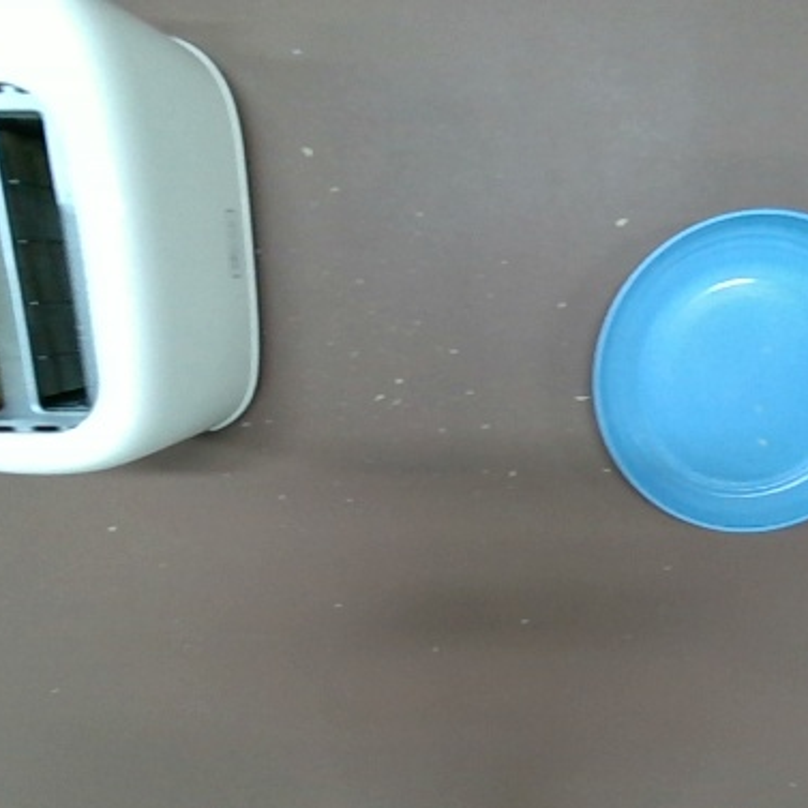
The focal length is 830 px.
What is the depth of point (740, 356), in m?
0.527
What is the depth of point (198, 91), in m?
0.445
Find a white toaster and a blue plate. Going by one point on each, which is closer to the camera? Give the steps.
White toaster: at (86, 123), depth ≈ 35.4 cm
Blue plate: at (759, 343), depth ≈ 52.4 cm
Depths: 35.4 < 52.4
Closer: white toaster
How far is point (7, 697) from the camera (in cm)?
62.2
